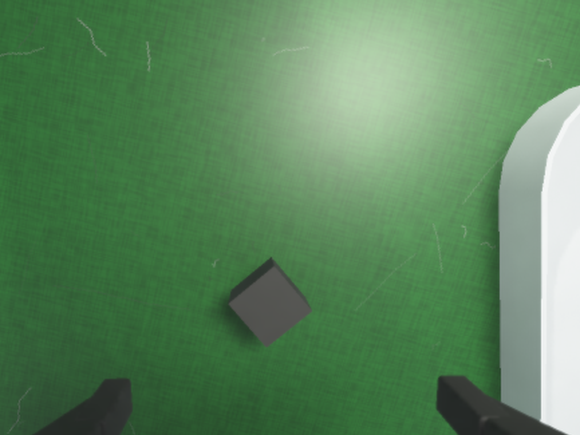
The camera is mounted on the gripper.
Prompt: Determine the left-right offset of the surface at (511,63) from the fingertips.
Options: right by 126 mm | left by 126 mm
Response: right by 126 mm

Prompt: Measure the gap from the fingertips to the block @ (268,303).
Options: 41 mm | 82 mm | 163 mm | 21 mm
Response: 82 mm

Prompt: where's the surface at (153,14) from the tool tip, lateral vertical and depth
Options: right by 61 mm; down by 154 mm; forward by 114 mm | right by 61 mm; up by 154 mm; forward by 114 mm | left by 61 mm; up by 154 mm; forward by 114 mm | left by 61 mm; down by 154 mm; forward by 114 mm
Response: left by 61 mm; up by 154 mm; forward by 114 mm

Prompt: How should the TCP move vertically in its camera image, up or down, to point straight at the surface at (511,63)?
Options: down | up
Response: up

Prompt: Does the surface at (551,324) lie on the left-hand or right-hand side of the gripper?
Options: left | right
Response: right

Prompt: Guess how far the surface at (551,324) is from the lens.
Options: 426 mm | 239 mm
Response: 239 mm

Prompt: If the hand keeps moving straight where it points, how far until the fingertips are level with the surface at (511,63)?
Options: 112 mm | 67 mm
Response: 112 mm

